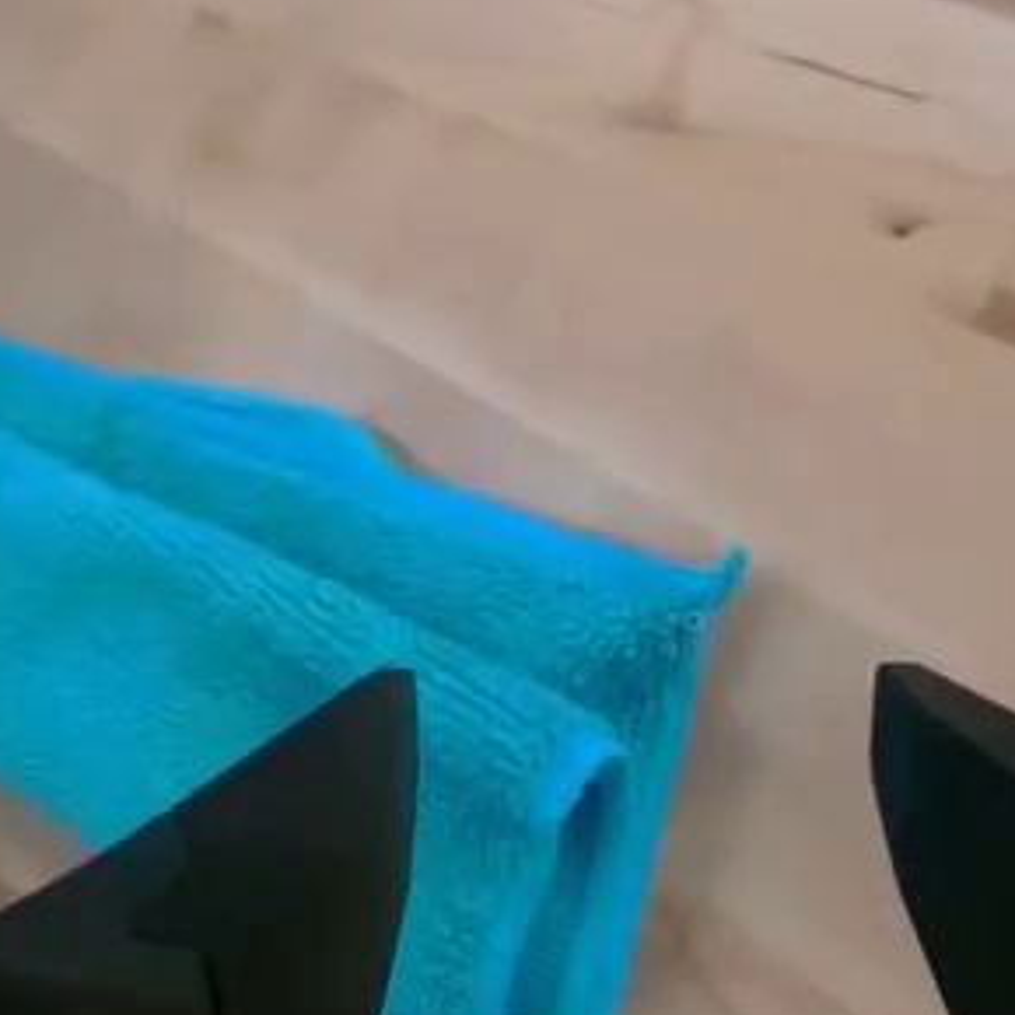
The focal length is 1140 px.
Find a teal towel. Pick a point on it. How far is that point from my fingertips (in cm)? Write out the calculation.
Where the fingertips would meet: at (650, 716), depth ≈ 10.9 cm
Teal towel: at (96, 558), depth ≈ 20.4 cm
Ahead = object depth - fingertip depth = 20.4 - 10.9 = 9.5 cm
Right of the fingertips ≈ -9.1 cm
Down from the fingertips ≈ -1.2 cm
Straight-line distance = sqrt(ahead^2 + right^2 + down^2) = sqrt(9.5^2 + (-9.1)^2 + (-1.2)^2) = 13.2 cm
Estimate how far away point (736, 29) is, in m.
0.188
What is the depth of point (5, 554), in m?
0.215
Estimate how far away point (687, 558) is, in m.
0.177
